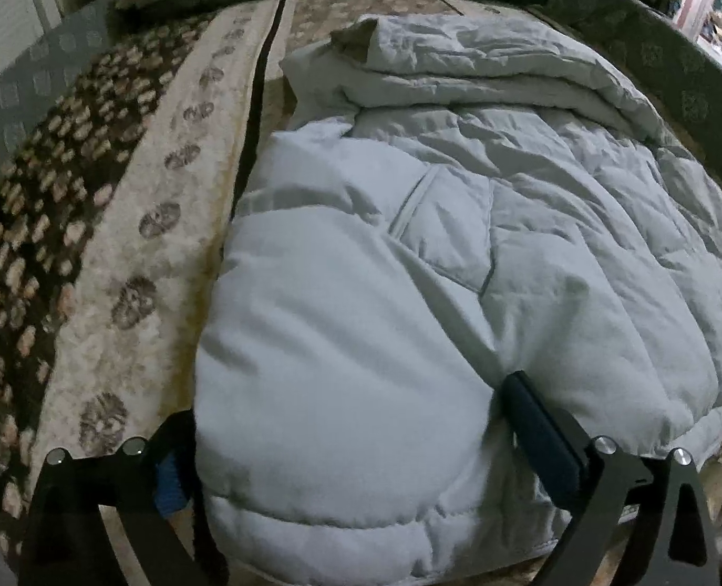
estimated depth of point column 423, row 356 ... 0.10 meters.
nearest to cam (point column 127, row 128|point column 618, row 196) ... Point column 618, row 196.
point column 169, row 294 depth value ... 0.20 meters.
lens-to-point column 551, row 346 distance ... 0.11 meters.
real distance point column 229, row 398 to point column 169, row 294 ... 0.16 meters.
